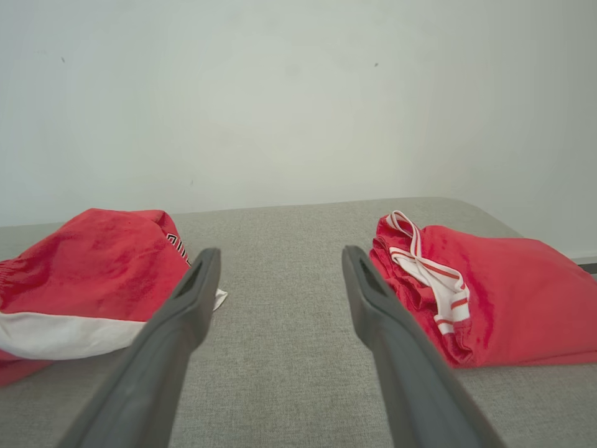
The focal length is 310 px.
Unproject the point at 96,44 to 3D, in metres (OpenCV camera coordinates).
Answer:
(-0.355, -0.316, 0.540)

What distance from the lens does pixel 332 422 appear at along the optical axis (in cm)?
18.5

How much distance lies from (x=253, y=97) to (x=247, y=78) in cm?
3.4

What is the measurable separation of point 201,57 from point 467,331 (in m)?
0.590

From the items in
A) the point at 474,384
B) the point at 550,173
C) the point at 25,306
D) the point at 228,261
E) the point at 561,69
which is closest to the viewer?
the point at 25,306

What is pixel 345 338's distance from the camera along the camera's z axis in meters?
0.239

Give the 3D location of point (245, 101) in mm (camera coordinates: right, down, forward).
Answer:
(-100, -232, 593)

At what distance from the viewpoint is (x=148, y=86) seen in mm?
570

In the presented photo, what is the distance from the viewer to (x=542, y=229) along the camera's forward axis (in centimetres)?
75.2

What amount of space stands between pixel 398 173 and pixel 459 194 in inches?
6.17

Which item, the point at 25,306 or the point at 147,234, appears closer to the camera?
the point at 25,306

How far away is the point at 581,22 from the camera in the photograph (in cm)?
57.1

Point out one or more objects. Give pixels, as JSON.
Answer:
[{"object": "white band", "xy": [43, 336]}]

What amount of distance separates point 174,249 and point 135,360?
190mm

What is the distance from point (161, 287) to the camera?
0.223 m

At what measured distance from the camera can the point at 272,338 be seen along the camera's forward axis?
24.0cm

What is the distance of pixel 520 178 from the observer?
692mm

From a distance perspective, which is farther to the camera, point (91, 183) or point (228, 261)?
point (91, 183)
